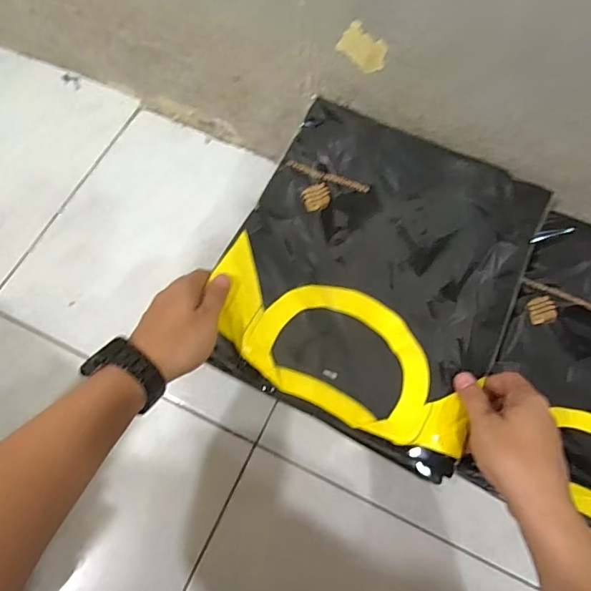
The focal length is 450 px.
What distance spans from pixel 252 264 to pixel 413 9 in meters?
0.279

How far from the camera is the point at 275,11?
483 millimetres

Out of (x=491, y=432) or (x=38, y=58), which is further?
(x=38, y=58)

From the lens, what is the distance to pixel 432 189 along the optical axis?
19.01 inches

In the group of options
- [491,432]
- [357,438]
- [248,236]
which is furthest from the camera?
[248,236]

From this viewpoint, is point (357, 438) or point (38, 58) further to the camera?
point (38, 58)

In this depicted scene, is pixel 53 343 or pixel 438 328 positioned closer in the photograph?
pixel 438 328

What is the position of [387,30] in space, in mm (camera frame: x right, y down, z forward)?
(90, -260, 445)

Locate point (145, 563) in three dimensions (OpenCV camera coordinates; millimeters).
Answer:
(-162, 290, 491)

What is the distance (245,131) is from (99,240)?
0.260m

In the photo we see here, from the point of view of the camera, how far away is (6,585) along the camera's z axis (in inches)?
10.41

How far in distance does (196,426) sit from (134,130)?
46.9 cm

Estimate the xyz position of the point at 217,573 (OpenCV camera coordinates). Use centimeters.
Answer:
(-8.3, 29.8, 48.7)

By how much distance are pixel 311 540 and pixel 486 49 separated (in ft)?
1.718

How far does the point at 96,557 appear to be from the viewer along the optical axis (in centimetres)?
49.4

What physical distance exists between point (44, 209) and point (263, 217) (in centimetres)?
37.5

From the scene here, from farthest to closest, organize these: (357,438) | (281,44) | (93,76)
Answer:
(93,76)
(281,44)
(357,438)

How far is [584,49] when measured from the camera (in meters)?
0.390

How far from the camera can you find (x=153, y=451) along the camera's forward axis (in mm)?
530

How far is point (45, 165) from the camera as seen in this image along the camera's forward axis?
679mm

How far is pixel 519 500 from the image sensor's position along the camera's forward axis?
331mm

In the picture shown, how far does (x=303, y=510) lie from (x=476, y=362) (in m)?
0.250

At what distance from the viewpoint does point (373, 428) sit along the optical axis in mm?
415
